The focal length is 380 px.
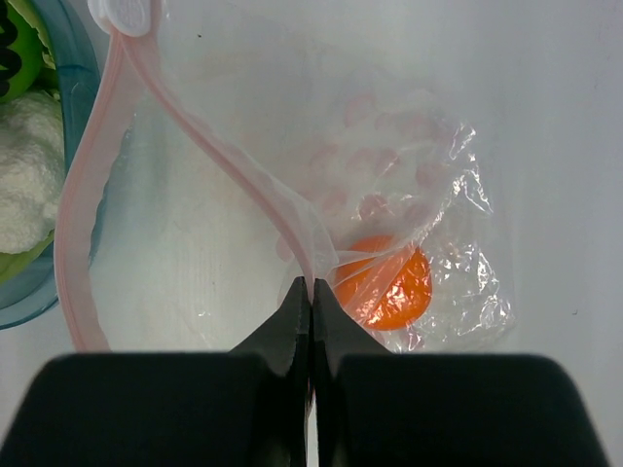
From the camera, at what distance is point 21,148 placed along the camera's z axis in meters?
0.248

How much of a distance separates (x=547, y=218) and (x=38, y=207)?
0.404m

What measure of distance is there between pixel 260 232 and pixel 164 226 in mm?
83

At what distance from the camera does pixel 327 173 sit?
1.062ft

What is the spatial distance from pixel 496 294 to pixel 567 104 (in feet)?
0.567

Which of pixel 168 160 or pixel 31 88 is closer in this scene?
pixel 31 88

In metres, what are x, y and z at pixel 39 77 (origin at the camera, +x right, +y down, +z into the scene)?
(-0.198, -0.115, 0.270)

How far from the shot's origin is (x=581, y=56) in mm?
314

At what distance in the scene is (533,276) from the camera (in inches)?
13.45

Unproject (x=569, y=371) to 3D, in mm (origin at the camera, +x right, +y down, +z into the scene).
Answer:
(241, 127, 357)

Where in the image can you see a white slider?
(126,16)

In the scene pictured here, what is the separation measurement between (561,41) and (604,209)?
149mm

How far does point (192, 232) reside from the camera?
32.9 centimetres

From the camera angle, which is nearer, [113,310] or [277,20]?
[277,20]

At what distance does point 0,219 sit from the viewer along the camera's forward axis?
0.828 feet

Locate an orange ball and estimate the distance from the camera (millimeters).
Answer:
[384,281], 304 millimeters

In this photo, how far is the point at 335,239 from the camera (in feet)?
1.088

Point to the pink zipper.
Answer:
(78,224)

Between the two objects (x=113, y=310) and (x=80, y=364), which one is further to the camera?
(x=113, y=310)

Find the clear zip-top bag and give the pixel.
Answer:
(438,194)

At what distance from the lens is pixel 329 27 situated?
306 millimetres
